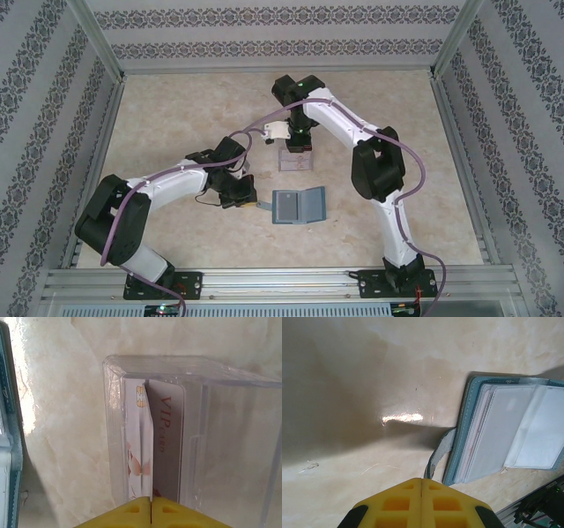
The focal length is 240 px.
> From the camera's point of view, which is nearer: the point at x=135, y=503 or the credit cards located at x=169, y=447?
The point at x=135, y=503.
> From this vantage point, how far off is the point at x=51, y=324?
14.2 cm.
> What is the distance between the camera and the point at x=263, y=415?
15.5 cm.
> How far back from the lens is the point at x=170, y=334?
14.0 cm.
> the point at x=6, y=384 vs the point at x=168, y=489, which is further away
The point at x=6, y=384.
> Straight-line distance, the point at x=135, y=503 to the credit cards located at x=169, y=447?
4.5 cm.
